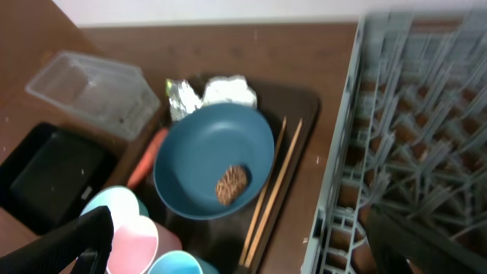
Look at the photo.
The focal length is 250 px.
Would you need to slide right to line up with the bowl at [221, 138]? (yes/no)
no
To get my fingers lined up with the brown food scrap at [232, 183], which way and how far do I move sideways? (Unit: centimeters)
1.5 cm left
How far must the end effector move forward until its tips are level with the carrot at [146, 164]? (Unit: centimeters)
32.1 cm
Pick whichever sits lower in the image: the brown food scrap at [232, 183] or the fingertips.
the fingertips
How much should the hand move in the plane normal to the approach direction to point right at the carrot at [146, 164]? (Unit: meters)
0.178 m left / 0.166 m down
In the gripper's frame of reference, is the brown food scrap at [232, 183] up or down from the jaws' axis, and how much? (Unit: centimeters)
15.3 cm down
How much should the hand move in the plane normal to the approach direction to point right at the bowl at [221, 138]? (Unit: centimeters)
4.0 cm left / 12.2 cm down
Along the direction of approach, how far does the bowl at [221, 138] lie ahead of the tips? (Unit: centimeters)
34.0 cm
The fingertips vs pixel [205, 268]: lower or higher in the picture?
higher
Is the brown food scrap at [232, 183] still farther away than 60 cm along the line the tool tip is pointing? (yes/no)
no
